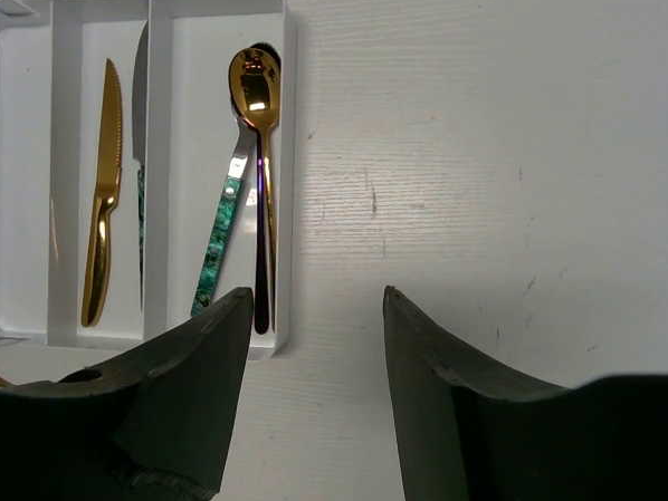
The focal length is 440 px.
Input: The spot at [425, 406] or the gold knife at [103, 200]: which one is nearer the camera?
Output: the spot at [425, 406]
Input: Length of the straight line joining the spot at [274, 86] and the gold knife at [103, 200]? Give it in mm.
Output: 167 millimetres
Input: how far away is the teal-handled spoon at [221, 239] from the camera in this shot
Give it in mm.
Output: 331 millimetres
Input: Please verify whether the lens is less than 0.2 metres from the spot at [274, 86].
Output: nope
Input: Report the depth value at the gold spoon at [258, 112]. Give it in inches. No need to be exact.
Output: 12 inches
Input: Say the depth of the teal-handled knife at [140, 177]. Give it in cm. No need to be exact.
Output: 34 centimetres
